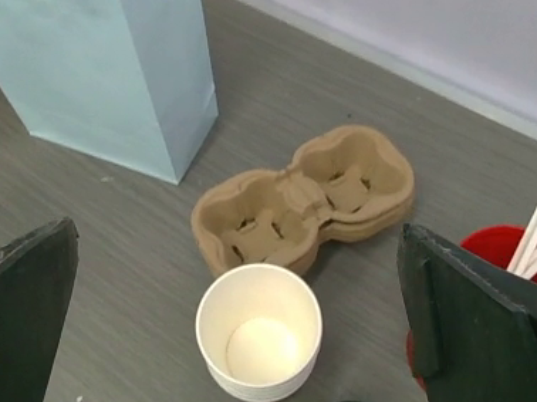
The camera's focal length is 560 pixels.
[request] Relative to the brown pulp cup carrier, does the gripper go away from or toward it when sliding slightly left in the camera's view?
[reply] away from
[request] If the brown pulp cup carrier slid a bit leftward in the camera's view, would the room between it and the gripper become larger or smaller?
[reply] smaller
